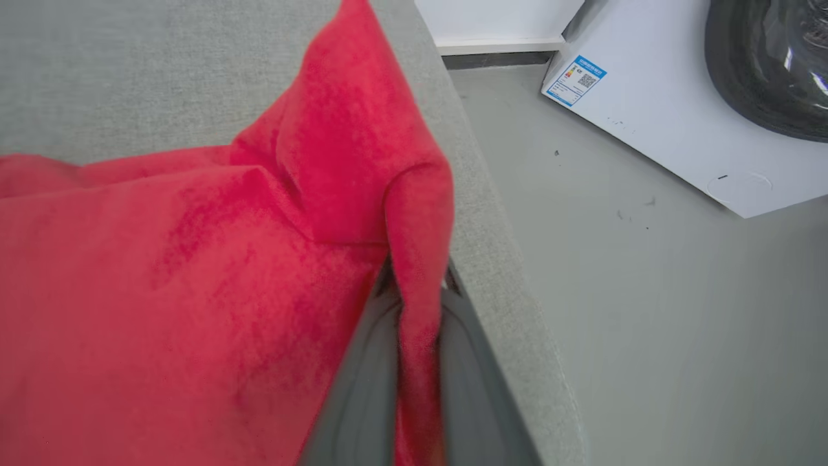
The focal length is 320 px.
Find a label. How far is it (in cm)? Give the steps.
Location: (582, 75)
Edge pixels: (564, 70), (586, 92)
Apparent size = sqrt((586 - 564)^2 + (92 - 70)^2) = 31 px
Actual size ≈ 7.5 cm
Distance = focal length * actual size / apparent size = 320 * 7.5 / 31 = 77.4 cm
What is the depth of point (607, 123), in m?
0.774
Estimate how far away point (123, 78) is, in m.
0.160
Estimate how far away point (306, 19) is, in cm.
21.8
